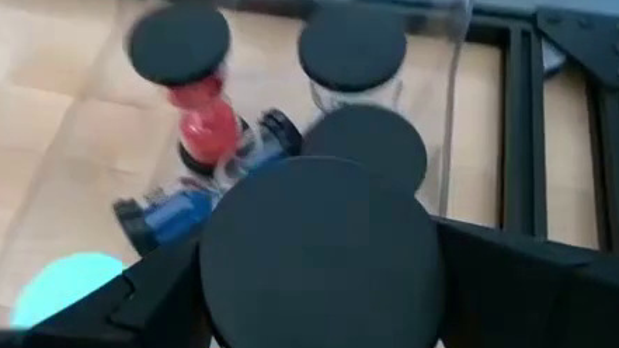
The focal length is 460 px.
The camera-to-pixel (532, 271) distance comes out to 70 mm.
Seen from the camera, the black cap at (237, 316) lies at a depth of 79 mm.
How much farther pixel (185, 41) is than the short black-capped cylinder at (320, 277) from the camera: 110 mm.
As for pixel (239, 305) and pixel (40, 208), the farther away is pixel (40, 208).
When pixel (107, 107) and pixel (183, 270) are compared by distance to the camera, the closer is pixel (183, 270).
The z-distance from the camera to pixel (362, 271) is 85 mm.
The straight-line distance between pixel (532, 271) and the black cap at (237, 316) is 47 mm.
